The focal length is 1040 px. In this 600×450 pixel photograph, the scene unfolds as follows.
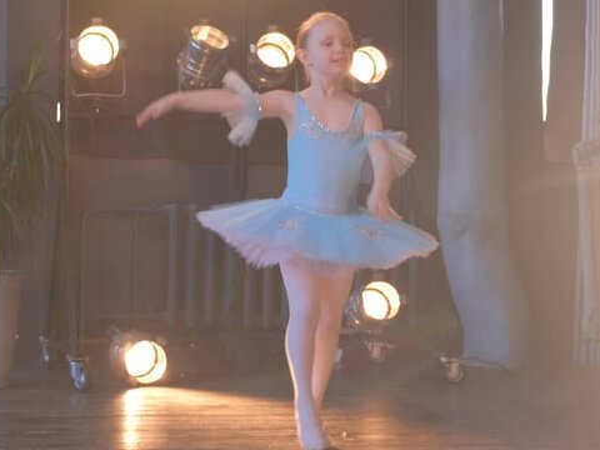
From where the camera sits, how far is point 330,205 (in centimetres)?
258

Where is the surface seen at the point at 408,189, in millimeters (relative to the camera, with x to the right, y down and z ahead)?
(499, -164, 4811)

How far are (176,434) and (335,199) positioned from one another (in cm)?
79

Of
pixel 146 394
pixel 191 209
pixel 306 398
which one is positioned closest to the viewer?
pixel 306 398

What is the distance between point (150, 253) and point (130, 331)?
929 millimetres

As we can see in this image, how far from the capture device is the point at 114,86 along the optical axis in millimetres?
4637

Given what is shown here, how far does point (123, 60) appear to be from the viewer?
4.38 meters

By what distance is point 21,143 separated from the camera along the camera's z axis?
3.74m

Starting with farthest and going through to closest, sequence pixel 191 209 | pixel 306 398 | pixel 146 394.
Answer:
pixel 191 209, pixel 146 394, pixel 306 398

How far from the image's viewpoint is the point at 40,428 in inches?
113

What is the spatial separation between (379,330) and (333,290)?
1731 millimetres

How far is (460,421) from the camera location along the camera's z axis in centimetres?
311

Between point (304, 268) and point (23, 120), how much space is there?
1676mm

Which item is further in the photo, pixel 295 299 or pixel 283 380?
pixel 283 380

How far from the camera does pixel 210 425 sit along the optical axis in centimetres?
298

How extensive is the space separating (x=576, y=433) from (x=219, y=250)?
2.15m

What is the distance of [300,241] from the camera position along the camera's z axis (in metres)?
2.42

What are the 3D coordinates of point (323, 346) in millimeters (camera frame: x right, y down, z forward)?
(59, 312, 2661)

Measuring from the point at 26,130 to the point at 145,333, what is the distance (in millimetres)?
944

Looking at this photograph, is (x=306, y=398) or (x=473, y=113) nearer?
(x=306, y=398)

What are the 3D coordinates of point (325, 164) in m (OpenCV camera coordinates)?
(0.06, -0.15, 2.59)

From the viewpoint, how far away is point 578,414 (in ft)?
10.8
